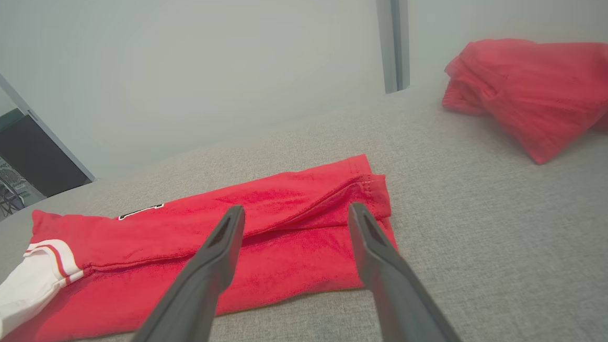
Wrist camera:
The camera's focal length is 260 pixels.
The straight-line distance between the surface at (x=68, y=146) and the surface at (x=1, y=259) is 57.4 cm.
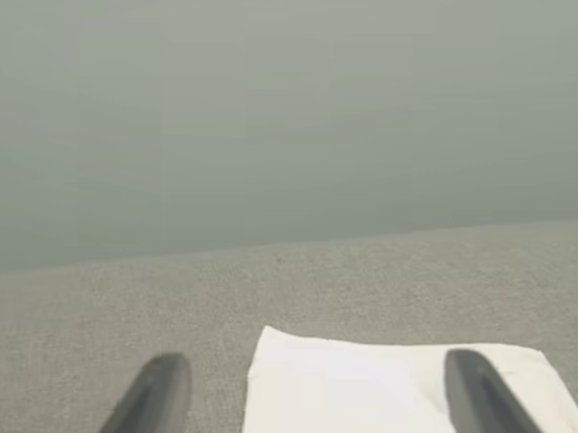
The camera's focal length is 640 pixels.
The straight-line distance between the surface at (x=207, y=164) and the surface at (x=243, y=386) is 39.9 cm.
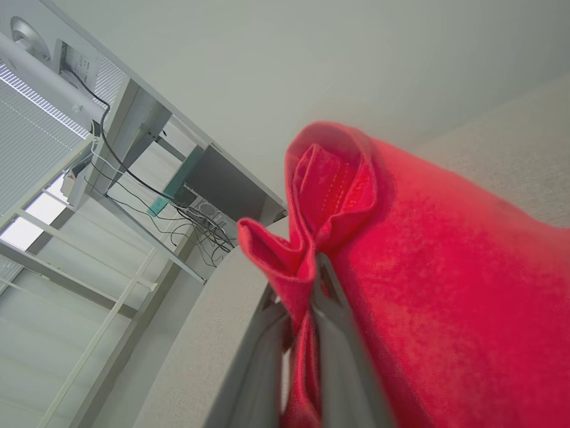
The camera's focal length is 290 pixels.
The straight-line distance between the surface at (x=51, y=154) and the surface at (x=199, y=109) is 230.8 cm.
